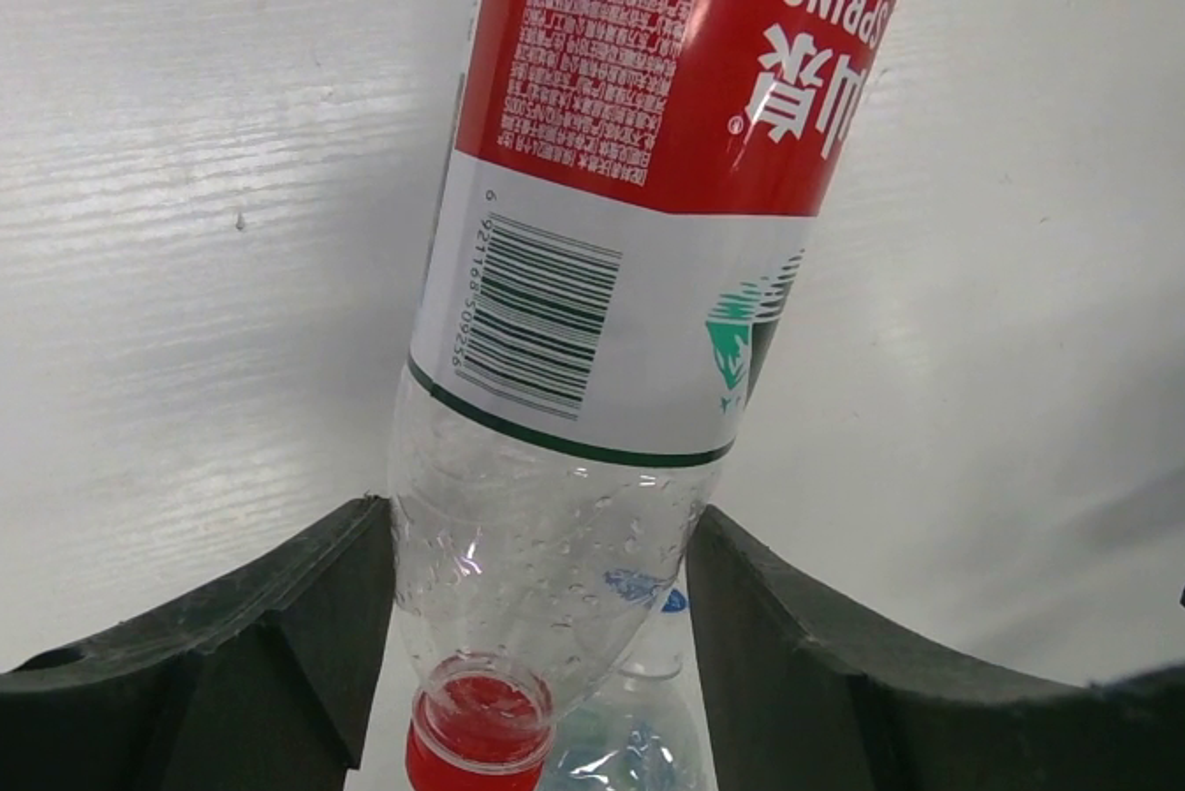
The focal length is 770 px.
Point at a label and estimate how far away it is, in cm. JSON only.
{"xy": [659, 110], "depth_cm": 9.8}
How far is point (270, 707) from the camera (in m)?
0.09
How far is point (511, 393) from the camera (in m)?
0.11
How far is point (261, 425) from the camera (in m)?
0.22
